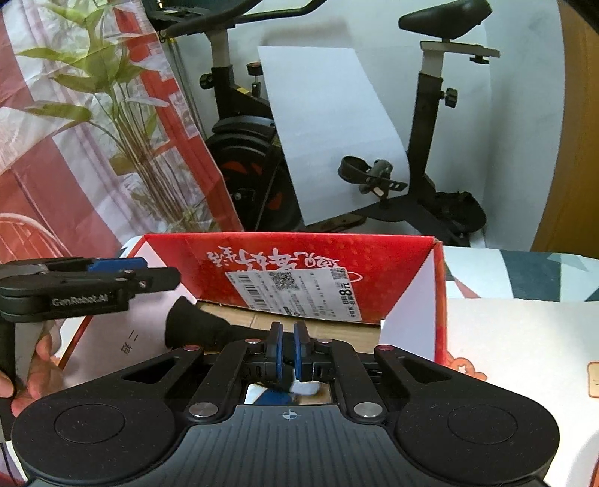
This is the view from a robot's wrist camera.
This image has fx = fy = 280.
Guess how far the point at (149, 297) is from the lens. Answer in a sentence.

It's 30.5 cm away.

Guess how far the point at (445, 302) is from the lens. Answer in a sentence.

It's 14.9 cm away.

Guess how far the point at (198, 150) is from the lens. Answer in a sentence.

It's 75.8 cm away.

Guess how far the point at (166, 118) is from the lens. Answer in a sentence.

It's 63.6 cm away.

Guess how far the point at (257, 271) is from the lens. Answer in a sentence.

It's 27.1 cm away.

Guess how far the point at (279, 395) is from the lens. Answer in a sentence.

It's 23.3 cm away.

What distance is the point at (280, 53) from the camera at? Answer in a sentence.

The depth is 64.7 cm.

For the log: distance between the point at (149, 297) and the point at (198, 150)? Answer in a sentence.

They're about 59.4 cm apart.

